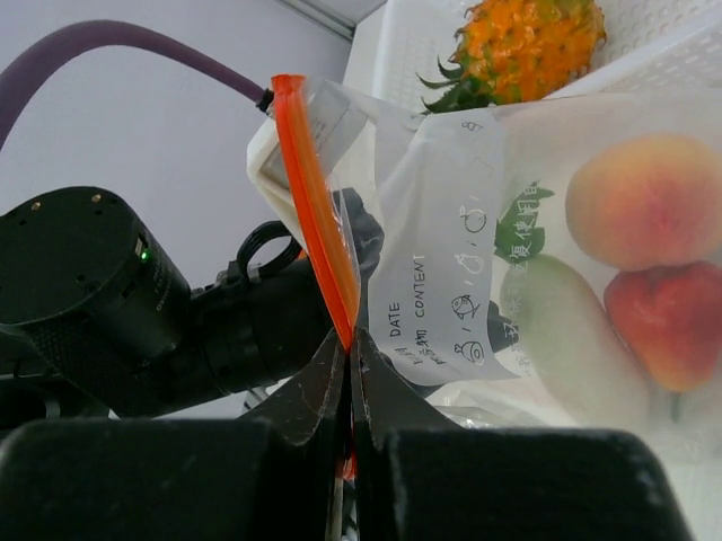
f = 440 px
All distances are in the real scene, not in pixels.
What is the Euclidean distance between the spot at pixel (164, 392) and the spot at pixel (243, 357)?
38 millimetres
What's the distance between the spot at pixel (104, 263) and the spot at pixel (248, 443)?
128 millimetres
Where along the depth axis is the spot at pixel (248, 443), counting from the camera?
33 millimetres
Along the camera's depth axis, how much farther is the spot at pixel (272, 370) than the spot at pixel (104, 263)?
67 millimetres
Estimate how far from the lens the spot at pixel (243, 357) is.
199 millimetres
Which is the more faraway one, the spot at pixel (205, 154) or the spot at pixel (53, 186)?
the spot at pixel (205, 154)
